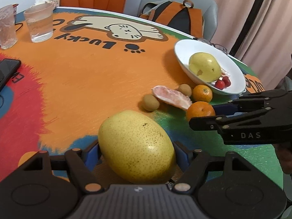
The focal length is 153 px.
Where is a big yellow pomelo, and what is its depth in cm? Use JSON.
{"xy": [135, 138], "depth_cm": 11.4}
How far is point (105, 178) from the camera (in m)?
0.178
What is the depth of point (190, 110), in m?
0.207
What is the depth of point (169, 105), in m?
0.270
